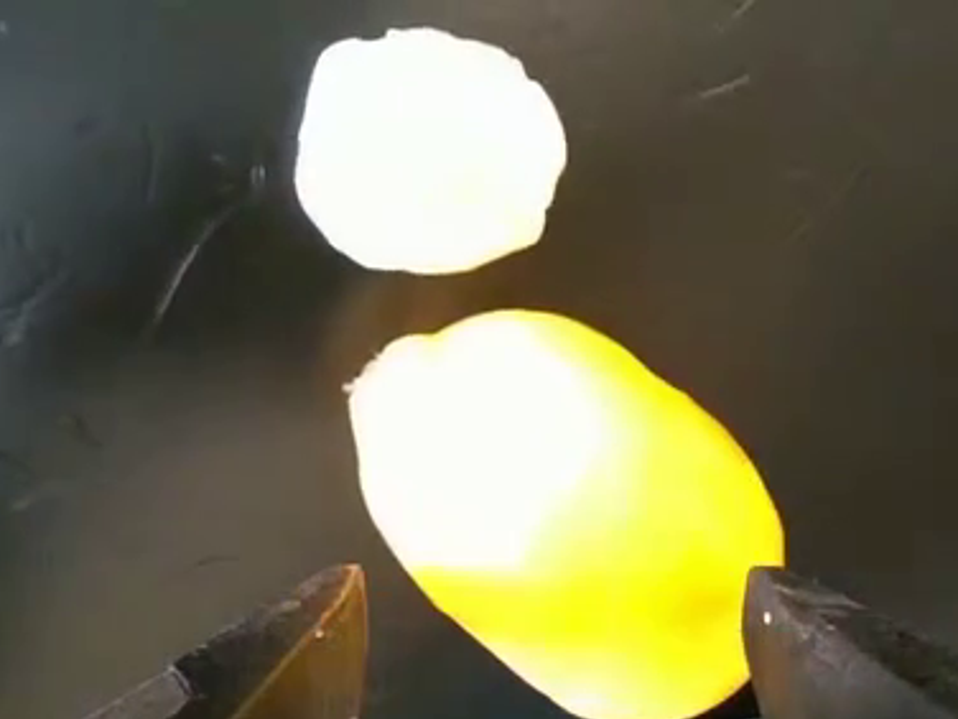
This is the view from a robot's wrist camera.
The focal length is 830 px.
1. Relative to the gripper, where exactly is the small whitish garlic-like bulb located at (x=431, y=149): left/right, above/below, ahead/behind?
Shift 0.017 meters left, 0.057 meters up and 0.013 meters forward.
